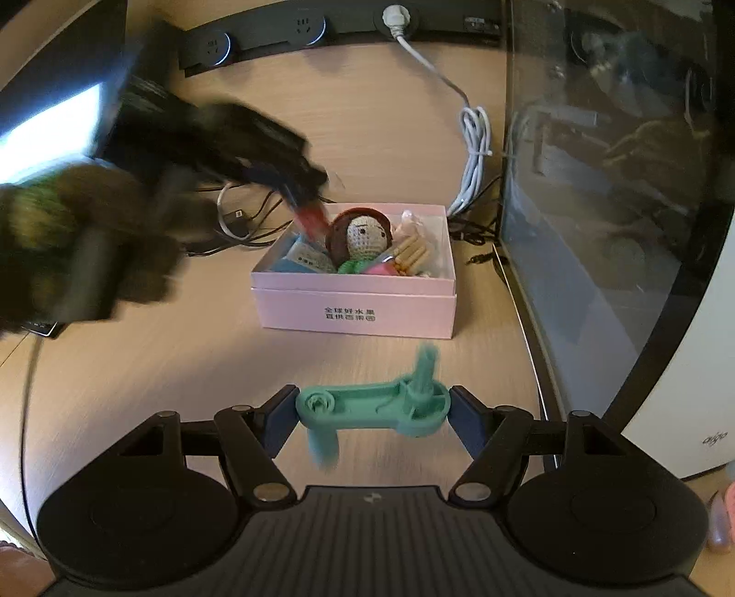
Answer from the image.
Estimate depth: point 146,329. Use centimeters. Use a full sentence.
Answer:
The camera is separated from point 146,329 by 35.6 centimeters.
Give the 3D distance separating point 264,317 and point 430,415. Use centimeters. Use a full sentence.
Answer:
The 3D distance between point 264,317 and point 430,415 comes to 26.0 centimeters.
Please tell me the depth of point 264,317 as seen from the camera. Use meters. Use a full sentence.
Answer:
Relative to the camera, point 264,317 sits at a depth of 0.341 meters.
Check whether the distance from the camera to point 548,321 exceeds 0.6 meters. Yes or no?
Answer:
no
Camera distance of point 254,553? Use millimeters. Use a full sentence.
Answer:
The camera is separated from point 254,553 by 40 millimeters.
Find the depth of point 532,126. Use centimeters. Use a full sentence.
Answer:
Point 532,126 is at a depth of 28.0 centimeters.
